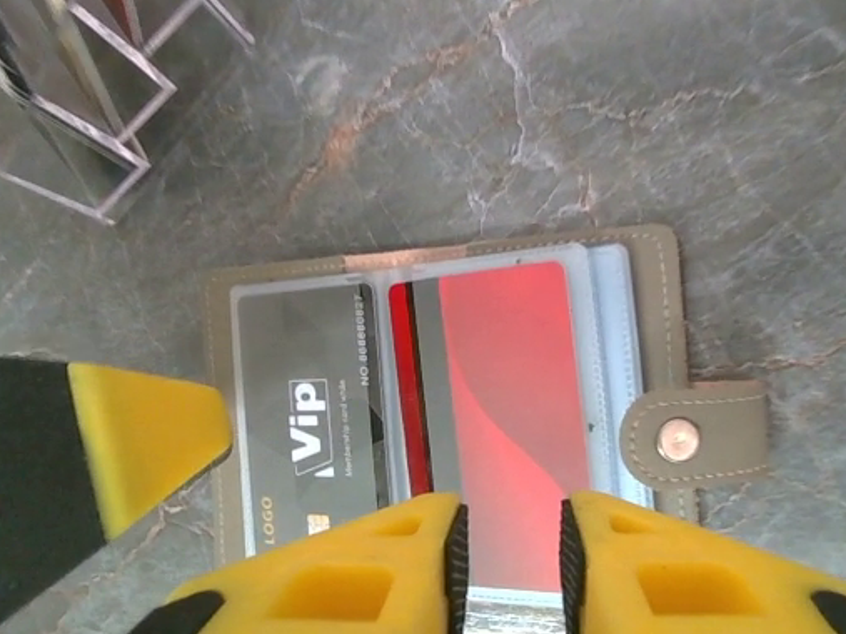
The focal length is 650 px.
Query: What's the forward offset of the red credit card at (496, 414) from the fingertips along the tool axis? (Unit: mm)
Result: 73 millimeters
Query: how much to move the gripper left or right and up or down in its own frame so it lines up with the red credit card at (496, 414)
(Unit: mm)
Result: left 5 millimeters and down 38 millimeters
